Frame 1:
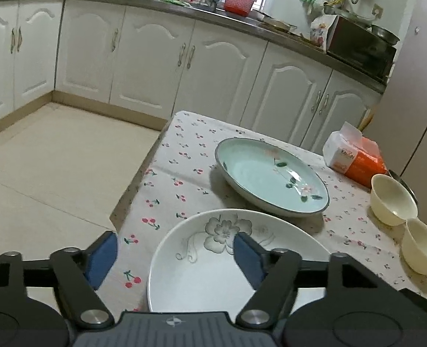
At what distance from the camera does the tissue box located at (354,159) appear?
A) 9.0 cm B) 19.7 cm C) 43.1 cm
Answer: C)
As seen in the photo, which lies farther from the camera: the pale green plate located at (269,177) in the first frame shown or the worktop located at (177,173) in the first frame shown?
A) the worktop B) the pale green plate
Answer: B)
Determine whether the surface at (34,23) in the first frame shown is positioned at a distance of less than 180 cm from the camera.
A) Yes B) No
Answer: A)
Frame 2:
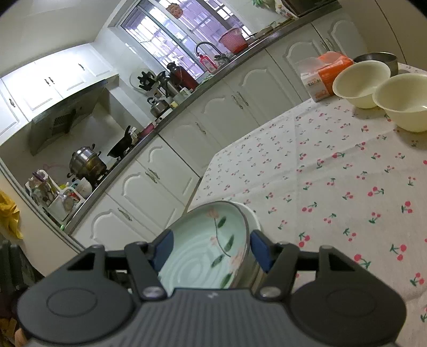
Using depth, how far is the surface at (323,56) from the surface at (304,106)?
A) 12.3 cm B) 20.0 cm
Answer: A)
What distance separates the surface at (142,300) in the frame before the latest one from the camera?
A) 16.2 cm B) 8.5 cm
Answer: A)
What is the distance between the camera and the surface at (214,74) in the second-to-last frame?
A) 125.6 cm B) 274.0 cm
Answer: A)
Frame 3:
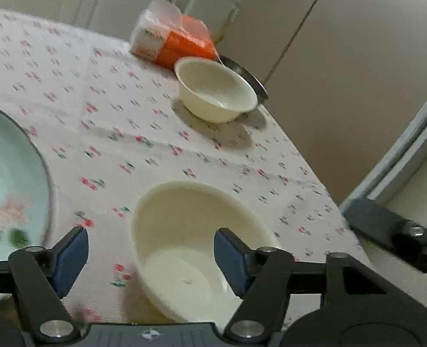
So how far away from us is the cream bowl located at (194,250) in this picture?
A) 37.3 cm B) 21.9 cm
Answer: B)
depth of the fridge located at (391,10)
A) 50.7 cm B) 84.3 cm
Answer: A)
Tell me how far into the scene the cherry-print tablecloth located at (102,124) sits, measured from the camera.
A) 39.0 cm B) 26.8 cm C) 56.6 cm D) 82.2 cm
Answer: B)
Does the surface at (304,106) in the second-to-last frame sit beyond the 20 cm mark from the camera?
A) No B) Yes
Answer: B)
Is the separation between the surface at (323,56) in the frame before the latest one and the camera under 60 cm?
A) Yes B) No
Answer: A)
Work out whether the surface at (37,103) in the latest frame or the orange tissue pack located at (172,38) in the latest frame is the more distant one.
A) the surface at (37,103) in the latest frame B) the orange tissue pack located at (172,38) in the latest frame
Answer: B)
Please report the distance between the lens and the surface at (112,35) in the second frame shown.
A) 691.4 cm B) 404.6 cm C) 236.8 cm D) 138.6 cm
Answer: D)
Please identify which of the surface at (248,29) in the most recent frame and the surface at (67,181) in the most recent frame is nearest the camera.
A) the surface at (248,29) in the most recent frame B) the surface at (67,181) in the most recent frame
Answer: B)
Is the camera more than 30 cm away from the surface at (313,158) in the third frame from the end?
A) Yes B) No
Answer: A)
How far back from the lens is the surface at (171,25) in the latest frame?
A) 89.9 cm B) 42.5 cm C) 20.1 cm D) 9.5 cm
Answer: B)
